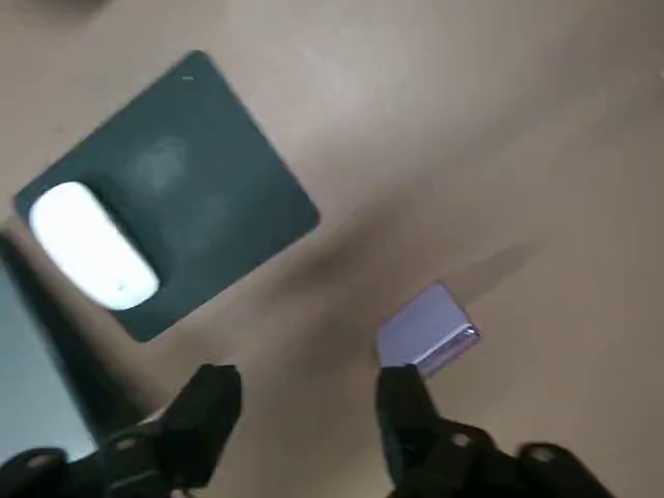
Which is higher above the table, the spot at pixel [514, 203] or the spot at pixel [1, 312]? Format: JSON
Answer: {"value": "spot at pixel [1, 312]"}
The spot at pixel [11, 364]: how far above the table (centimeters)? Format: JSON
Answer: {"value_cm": 6.2}
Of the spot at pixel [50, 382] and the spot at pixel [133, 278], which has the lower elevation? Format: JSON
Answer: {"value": "spot at pixel [133, 278]"}
